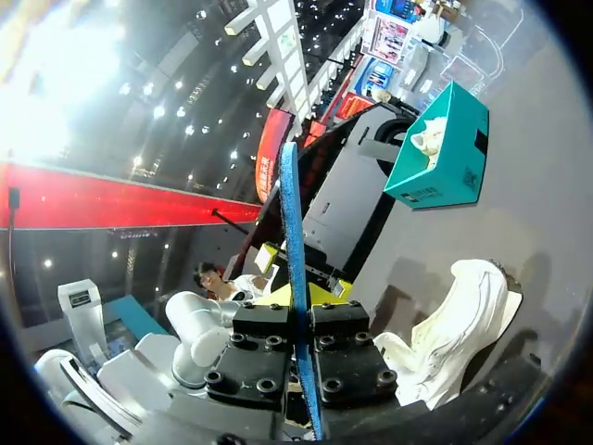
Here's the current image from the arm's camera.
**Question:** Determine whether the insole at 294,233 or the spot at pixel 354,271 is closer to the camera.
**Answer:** The insole at 294,233 is closer.

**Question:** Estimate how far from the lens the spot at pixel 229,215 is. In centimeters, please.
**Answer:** I'd estimate 689.5 cm.

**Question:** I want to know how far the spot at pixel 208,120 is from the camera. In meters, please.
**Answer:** Somewhere near 5.055 m.

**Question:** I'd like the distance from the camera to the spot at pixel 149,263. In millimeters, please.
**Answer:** Looks like 5009 mm.

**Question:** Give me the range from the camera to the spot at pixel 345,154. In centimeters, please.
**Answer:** Depth: 262.8 cm.

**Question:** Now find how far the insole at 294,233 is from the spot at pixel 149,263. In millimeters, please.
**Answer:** The distance is about 7260 mm.

